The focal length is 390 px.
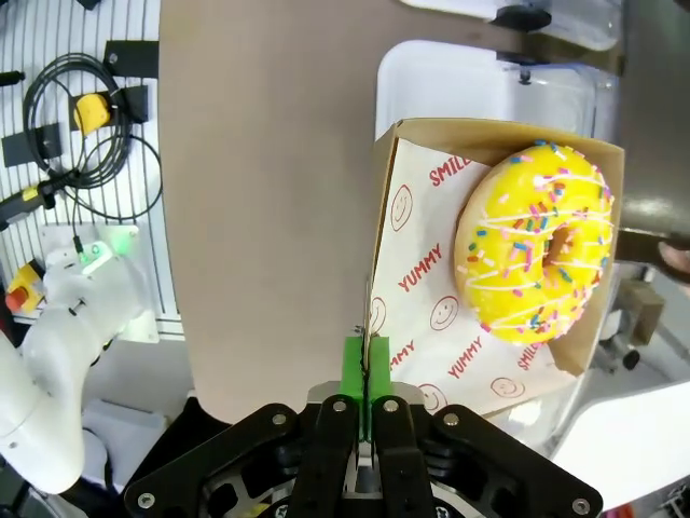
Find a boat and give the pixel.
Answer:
(431, 325)

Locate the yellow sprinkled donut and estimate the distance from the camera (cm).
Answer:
(537, 242), 15.5 cm

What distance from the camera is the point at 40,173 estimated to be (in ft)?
1.75

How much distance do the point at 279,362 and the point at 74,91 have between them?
547mm

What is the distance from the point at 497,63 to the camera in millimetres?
362

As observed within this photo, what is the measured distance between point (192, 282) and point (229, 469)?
17.16 inches

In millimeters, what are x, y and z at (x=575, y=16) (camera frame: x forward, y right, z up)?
(337, 270, 293)

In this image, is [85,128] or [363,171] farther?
[85,128]

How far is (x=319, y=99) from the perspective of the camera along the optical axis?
401 millimetres

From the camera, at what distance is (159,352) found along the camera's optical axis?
1.56 metres

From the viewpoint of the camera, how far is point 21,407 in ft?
1.01

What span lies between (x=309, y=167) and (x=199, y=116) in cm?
14.1

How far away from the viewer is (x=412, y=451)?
0.281 feet

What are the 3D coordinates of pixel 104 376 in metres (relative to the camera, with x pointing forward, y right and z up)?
(1.615, -1.166, -0.526)

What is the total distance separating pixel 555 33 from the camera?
0.35 metres

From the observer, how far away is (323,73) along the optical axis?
1.278 ft

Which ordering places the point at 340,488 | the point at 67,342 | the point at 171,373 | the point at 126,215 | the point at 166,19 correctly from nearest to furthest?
the point at 340,488 → the point at 166,19 → the point at 67,342 → the point at 126,215 → the point at 171,373

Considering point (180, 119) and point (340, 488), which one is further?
point (180, 119)

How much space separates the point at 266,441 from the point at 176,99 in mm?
417
